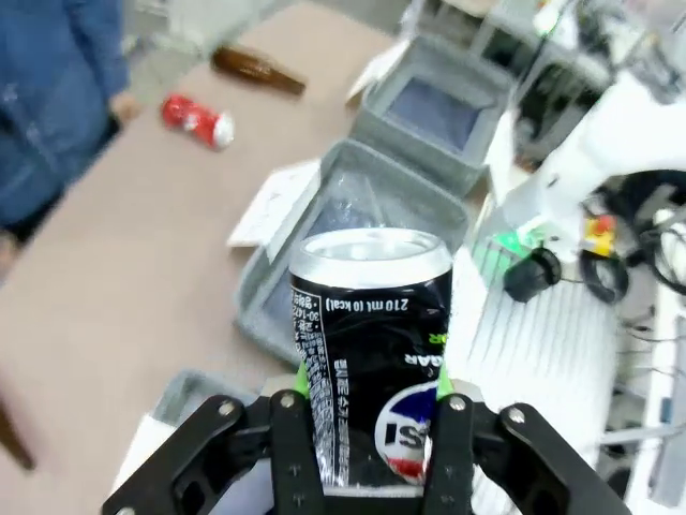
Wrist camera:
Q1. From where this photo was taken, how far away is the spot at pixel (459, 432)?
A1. about 9.5cm

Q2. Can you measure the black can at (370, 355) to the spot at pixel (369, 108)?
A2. about 48.9cm

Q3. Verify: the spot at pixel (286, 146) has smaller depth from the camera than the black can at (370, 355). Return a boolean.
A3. false

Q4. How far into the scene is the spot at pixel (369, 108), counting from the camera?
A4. about 51.7cm

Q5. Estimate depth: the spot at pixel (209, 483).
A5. about 9.0cm

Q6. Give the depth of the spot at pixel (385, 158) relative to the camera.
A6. about 50.0cm

